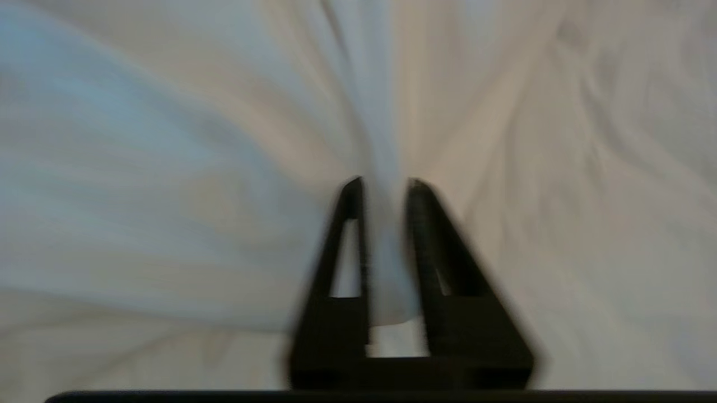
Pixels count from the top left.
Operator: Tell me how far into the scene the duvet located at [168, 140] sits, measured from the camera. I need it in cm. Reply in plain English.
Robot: The duvet located at [168, 140] appears at a camera distance of 20.8 centimeters.
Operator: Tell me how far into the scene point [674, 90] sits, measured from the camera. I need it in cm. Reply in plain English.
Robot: Point [674, 90] appears at a camera distance of 23.4 centimeters.
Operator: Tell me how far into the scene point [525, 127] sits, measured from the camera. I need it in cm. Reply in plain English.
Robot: Point [525, 127] appears at a camera distance of 23.9 centimeters.
